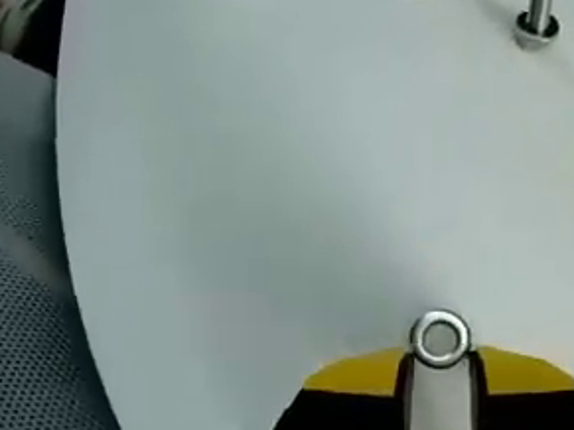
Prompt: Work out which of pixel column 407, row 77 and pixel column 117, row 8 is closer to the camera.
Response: pixel column 407, row 77

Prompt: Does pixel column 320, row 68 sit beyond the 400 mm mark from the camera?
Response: No.

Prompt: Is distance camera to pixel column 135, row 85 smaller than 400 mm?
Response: Yes.

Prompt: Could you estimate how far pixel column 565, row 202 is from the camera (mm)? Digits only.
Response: 119

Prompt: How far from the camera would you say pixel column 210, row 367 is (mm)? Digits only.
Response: 148

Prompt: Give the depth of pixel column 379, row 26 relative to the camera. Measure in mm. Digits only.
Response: 178

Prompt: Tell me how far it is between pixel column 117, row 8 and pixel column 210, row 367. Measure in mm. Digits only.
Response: 275

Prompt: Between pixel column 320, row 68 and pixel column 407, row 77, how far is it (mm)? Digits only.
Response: 41

